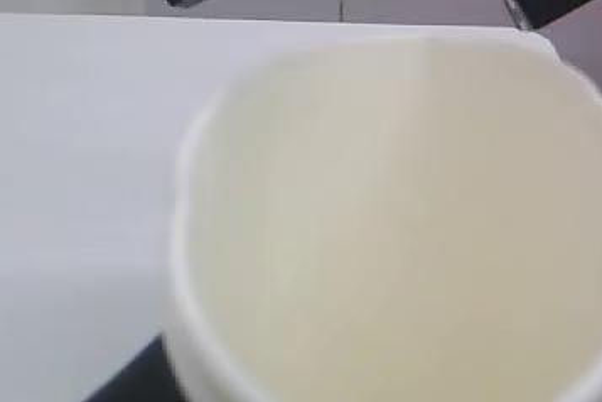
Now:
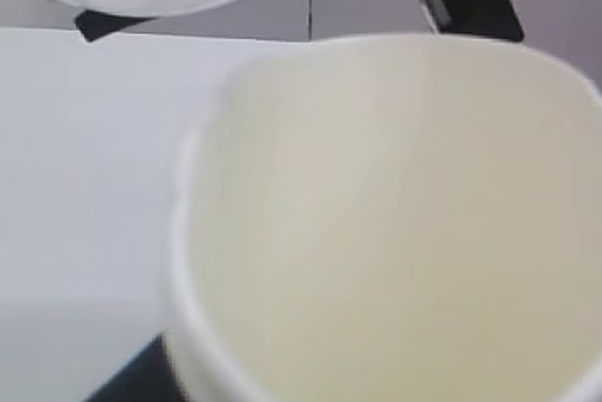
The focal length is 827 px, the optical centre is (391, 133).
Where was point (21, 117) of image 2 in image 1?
[84, 98]
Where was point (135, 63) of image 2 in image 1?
[188, 46]
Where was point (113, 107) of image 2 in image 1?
[171, 87]
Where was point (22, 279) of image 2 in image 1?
[101, 247]
